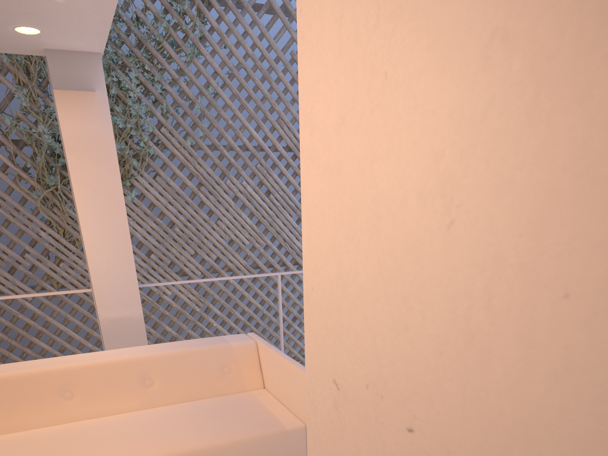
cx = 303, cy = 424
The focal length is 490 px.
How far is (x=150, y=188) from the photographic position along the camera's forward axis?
304cm

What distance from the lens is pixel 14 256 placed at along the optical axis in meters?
2.81

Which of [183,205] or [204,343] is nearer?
[204,343]

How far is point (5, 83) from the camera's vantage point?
2.53 m

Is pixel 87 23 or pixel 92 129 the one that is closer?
pixel 87 23

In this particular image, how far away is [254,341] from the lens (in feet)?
5.21

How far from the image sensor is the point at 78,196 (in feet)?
5.07

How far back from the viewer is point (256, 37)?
3050mm

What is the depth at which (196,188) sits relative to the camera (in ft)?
10.5

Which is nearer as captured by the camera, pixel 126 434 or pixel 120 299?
pixel 126 434

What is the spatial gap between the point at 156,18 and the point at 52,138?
3.02ft

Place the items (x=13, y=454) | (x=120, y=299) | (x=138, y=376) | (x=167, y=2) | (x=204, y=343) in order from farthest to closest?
(x=167, y=2)
(x=120, y=299)
(x=204, y=343)
(x=138, y=376)
(x=13, y=454)

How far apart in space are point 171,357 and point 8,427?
48 cm

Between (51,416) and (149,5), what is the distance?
2568 millimetres

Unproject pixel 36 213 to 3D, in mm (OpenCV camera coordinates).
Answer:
(-1556, -1227, 2842)

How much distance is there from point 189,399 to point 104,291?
53cm

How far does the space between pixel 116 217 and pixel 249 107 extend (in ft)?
6.90

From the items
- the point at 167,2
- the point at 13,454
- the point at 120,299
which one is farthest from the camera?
the point at 167,2

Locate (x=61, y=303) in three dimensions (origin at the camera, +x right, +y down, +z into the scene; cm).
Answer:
(-153, -76, 307)

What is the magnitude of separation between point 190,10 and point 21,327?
9.04ft

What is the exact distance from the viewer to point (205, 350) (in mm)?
1521

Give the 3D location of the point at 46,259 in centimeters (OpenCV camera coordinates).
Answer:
(-153, -98, 290)

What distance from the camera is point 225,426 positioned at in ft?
4.31
